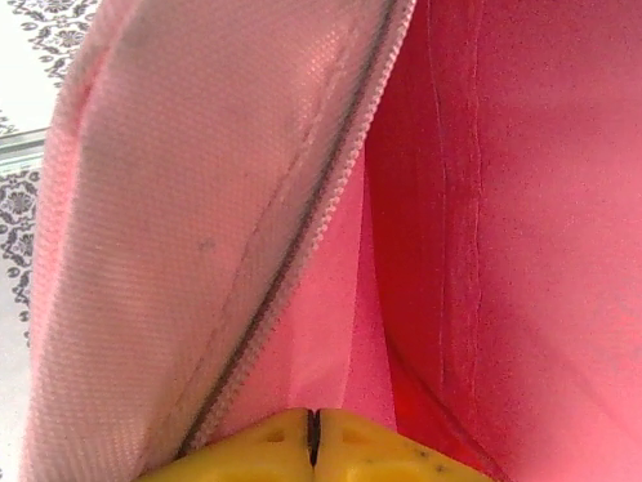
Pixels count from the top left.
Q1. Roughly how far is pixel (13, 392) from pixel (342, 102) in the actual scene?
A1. Roughly 724 mm.

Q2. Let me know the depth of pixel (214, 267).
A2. 71 mm from the camera.

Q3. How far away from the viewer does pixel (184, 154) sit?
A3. I'd estimate 65 mm.

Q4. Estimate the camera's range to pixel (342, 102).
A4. About 74 mm from the camera.

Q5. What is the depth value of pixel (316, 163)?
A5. Approximately 74 mm.

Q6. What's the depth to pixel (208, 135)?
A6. 66 mm or so.

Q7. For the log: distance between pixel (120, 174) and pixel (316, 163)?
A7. Around 27 mm, point to point.

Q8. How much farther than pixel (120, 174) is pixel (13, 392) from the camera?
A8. 576 mm, approximately.

